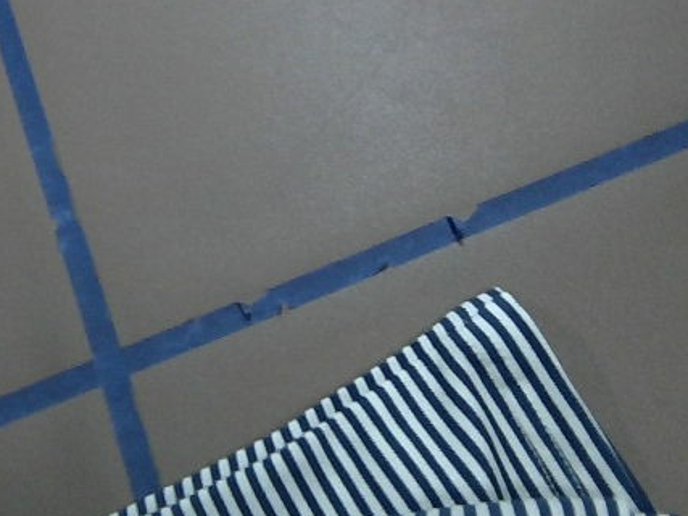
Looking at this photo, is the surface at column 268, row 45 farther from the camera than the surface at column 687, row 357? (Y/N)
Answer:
Y
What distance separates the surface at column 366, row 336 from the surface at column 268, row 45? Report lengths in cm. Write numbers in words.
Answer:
twelve centimetres
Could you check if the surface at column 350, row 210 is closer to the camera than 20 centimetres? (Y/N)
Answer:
N
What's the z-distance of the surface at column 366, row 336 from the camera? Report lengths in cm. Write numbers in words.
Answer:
twenty-five centimetres
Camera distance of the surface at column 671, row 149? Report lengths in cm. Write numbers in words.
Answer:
twenty-seven centimetres
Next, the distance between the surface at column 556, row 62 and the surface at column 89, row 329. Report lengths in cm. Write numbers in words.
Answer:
twenty centimetres
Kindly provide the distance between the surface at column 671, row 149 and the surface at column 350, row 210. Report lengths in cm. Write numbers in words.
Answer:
eleven centimetres
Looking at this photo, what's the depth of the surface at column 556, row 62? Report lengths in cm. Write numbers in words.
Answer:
twenty-eight centimetres
